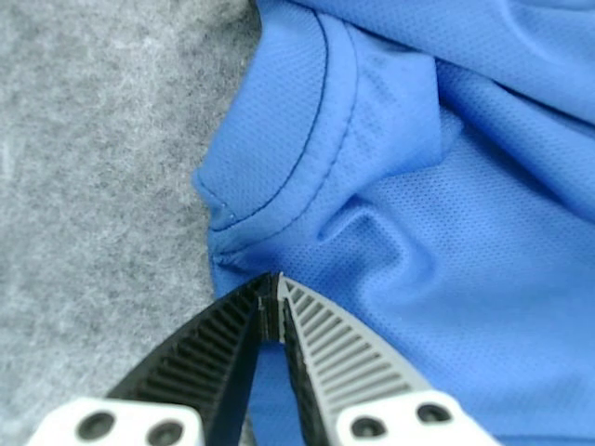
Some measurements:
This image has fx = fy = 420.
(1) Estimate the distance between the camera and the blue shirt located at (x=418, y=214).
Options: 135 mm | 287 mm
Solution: 135 mm
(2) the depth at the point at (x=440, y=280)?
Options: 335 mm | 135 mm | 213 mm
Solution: 135 mm
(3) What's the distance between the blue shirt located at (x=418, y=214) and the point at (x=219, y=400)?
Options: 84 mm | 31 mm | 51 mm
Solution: 84 mm
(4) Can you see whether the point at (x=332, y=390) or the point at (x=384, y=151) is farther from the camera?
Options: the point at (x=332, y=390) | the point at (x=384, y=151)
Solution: the point at (x=384, y=151)
